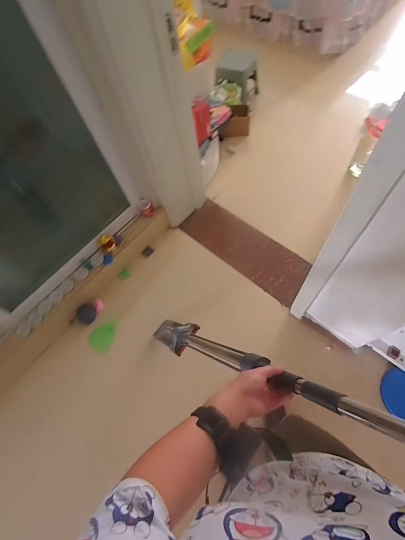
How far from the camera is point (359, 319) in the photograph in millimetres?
993

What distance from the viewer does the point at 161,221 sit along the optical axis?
1.649 metres

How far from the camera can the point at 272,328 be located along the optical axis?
1412 mm

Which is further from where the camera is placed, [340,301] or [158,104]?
[158,104]

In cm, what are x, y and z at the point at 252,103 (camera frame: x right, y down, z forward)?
(40.7, -135.8, 224.3)

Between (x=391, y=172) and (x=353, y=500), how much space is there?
53.8 centimetres

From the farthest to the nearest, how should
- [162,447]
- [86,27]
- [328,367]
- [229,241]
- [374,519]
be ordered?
[229,241], [328,367], [86,27], [162,447], [374,519]

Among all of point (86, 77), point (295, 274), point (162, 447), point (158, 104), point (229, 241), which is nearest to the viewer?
point (162, 447)

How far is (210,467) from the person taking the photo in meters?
0.380

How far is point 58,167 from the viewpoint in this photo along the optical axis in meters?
2.213

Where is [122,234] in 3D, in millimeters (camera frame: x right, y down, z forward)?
(-448, -198, 1532)

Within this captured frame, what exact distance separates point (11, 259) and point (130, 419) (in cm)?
136.4

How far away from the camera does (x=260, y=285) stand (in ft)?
4.863

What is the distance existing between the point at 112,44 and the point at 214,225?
98.1cm

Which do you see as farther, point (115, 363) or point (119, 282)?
point (115, 363)

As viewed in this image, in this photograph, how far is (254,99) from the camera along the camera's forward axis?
224.5 centimetres

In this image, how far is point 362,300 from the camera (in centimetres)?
90.0

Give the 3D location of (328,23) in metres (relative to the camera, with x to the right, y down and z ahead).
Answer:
(0.962, -1.880, 2.099)

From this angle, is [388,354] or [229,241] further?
[229,241]

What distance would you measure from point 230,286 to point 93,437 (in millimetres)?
1500

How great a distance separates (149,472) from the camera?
0.356m

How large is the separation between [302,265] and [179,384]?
3.545ft

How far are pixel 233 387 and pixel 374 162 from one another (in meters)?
0.512
